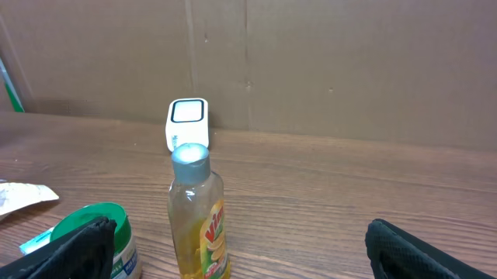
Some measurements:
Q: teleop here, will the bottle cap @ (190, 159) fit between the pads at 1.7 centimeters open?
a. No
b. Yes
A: a
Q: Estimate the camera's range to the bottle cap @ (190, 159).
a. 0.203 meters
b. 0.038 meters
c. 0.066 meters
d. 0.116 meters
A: a
